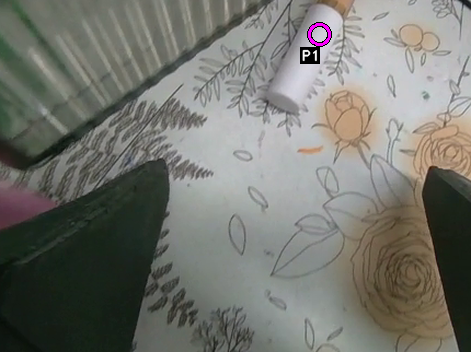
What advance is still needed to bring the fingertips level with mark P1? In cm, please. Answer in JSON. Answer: {"answer_cm": 5.0}
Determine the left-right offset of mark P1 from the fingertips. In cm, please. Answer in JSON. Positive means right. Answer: {"right_cm": 0.8}
